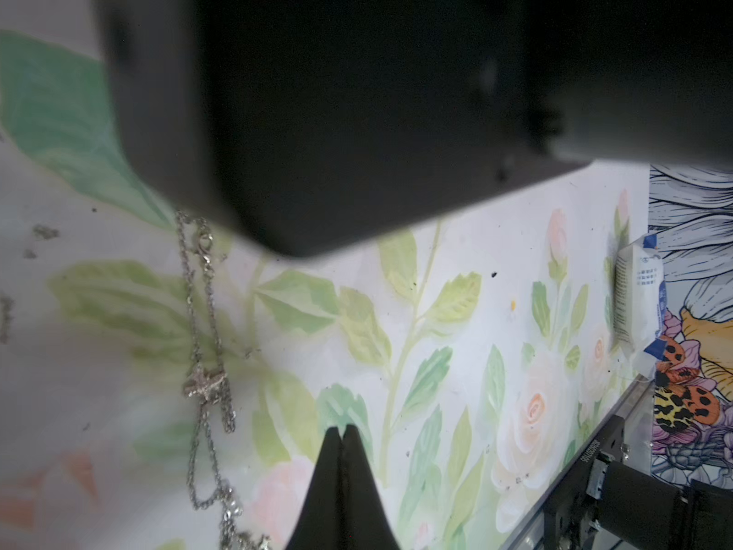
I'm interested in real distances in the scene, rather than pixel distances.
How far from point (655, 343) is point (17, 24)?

Somewhere around 56.3 centimeters.

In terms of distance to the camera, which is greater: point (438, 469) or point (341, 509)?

Point (438, 469), I'd say.

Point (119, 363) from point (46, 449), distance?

I'd say 2.5 centimeters.

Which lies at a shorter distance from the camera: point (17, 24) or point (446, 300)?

Point (17, 24) is the nearer one.

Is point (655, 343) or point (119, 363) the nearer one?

Looks like point (119, 363).

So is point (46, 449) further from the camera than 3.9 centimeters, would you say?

Yes

